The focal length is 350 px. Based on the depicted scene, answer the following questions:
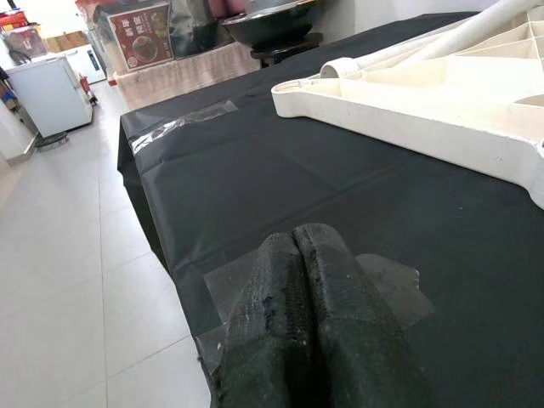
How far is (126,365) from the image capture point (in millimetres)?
891

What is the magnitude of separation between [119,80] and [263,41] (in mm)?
461

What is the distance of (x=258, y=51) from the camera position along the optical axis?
101.0 centimetres

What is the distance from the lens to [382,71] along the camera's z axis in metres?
0.407

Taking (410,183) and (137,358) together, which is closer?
(410,183)

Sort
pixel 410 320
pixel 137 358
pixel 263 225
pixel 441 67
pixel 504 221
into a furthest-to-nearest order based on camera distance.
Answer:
pixel 137 358, pixel 441 67, pixel 263 225, pixel 504 221, pixel 410 320

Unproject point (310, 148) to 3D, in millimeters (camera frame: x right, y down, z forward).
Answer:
(36, -57, 340)

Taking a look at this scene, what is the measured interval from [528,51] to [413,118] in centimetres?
24.6

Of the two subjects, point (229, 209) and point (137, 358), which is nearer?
point (229, 209)

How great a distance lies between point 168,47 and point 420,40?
866 millimetres

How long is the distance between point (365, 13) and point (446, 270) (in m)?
0.952

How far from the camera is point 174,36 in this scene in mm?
1078

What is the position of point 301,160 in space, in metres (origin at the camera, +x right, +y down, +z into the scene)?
(0.025, -0.043, 0.325)

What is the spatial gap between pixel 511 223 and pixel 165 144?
14.80 inches

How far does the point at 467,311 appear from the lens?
0.164 m

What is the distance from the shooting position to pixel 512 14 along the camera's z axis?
43.7 centimetres

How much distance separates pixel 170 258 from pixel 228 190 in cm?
8.5

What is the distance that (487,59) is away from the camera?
0.370 m

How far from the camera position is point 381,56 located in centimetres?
44.3

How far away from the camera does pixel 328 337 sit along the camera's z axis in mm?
59

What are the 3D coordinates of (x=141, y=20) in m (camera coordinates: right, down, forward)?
(-0.402, -0.560, 1.034)

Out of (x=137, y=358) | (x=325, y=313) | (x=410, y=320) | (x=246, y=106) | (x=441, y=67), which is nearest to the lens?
(x=325, y=313)

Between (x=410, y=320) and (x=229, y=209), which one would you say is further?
(x=229, y=209)
